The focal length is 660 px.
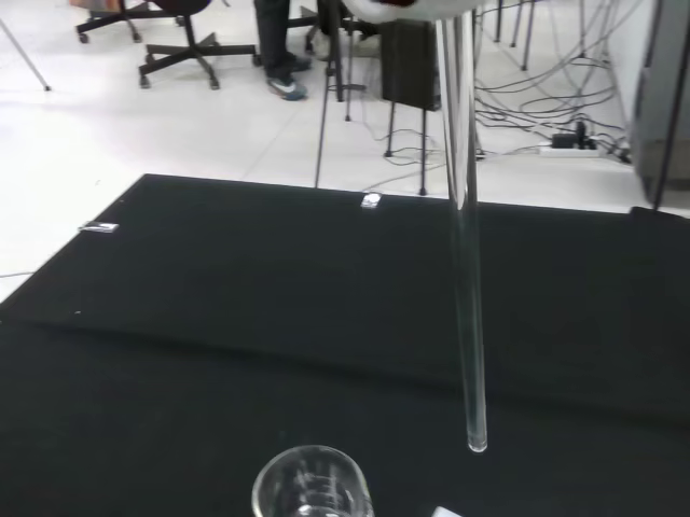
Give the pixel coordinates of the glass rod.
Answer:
(467, 280)

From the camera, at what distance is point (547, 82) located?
3065mm

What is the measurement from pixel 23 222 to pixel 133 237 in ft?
5.40

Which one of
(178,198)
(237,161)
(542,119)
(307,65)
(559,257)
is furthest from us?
(307,65)

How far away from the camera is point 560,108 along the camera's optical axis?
282.8cm

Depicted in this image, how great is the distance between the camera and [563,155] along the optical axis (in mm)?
2493

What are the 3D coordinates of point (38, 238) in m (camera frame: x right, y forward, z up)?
(-1.002, 2.149, 0.068)

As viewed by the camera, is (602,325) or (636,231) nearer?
(602,325)

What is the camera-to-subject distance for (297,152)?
2.57m

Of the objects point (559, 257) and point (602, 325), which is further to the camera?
point (559, 257)

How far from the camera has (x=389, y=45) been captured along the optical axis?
249.4cm

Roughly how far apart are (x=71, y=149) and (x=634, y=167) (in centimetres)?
216.1

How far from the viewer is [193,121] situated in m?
2.87

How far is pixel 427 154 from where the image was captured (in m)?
2.53

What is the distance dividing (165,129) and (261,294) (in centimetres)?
228.7

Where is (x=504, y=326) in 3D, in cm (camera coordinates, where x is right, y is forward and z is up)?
(15.3, 64.8, -6.6)

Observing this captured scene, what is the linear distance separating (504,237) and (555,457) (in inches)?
12.36

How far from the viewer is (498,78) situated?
10.344ft
